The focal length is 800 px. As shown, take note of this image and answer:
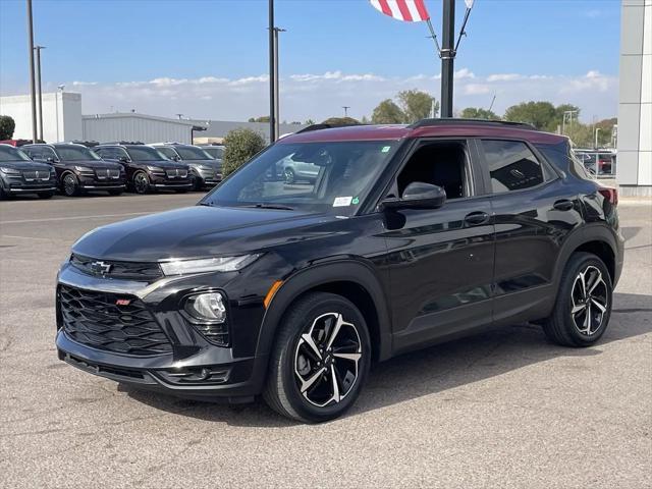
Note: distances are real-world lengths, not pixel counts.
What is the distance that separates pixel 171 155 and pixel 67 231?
14.3 meters

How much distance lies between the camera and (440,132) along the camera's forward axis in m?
5.75

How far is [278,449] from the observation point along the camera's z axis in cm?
438

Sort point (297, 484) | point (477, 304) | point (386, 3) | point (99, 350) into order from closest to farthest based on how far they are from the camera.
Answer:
point (297, 484)
point (99, 350)
point (477, 304)
point (386, 3)

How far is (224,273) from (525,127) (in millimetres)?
3328

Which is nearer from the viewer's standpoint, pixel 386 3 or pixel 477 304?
pixel 477 304

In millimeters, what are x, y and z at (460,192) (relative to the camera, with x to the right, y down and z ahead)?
(977, -380, 5812)

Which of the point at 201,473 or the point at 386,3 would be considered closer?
the point at 201,473

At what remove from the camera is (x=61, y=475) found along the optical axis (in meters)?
4.03

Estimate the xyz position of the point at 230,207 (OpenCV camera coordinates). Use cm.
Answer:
(-67, -26, 561)

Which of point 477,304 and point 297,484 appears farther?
point 477,304

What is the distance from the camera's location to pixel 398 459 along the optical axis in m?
4.22

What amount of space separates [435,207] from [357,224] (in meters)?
0.67

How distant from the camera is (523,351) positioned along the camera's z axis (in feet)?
21.6

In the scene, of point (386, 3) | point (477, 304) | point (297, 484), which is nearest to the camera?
point (297, 484)

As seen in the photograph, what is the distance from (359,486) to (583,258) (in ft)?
11.5

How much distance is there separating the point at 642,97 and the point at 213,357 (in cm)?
2311

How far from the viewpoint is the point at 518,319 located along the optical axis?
20.0 feet

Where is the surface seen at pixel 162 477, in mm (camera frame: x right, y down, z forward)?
(-816, 1162, 4008)

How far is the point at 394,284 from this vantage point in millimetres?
5102

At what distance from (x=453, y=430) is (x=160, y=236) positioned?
205 cm

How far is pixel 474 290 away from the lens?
5.64m

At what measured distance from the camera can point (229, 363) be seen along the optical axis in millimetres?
4383
